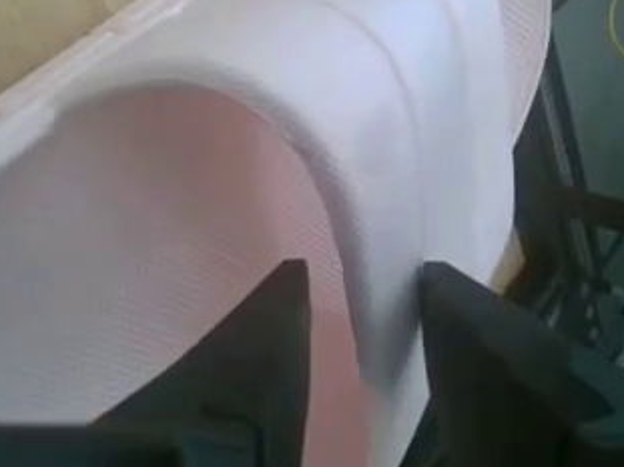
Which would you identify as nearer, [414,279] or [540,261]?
[414,279]

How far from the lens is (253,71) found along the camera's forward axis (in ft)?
0.304

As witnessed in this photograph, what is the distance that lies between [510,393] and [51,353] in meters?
0.099

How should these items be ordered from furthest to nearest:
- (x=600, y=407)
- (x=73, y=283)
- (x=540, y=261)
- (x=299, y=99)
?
(x=540, y=261)
(x=73, y=283)
(x=299, y=99)
(x=600, y=407)

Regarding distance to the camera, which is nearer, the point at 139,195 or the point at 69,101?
the point at 69,101

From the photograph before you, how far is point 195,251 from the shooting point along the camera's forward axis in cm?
15.2

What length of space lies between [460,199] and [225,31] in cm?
5.8

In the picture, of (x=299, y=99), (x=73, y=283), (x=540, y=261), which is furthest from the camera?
(x=540, y=261)

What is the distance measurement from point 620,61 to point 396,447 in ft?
7.850

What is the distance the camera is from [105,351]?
0.476 feet

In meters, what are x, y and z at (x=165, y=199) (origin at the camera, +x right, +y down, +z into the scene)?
(-0.032, -0.008, 0.142)

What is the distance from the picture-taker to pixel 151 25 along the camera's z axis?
121 mm

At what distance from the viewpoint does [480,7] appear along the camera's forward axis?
136 millimetres

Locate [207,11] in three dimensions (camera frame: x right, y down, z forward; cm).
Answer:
(-1.8, -3.9, 11.3)

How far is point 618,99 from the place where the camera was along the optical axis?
224.1cm

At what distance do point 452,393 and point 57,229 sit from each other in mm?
82

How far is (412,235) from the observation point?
0.355 feet

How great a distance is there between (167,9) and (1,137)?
0.131 feet

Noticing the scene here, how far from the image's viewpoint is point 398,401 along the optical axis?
0.369 ft

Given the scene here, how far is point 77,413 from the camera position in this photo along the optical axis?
0.145 m

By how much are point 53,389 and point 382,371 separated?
7.5 cm

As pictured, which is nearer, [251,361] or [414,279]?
[251,361]

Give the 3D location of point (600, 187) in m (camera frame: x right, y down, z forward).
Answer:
(1.033, -0.167, 2.321)
